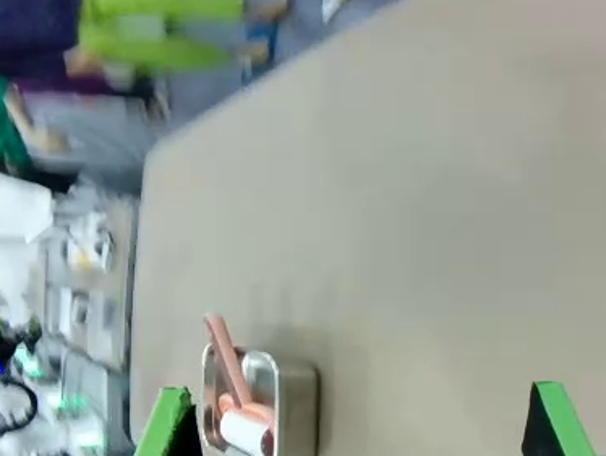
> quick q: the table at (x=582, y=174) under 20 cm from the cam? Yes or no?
no
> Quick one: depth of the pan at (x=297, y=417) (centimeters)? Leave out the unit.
55.2
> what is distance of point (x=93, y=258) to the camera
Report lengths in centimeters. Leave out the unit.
236.7
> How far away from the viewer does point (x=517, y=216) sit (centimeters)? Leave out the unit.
40.5
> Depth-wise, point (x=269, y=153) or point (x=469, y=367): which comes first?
point (x=469, y=367)
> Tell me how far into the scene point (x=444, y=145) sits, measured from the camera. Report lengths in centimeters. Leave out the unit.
47.9
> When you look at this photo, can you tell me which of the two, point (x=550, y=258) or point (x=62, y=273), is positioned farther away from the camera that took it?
point (x=62, y=273)
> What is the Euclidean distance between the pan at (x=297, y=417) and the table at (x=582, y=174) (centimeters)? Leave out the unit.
35.1
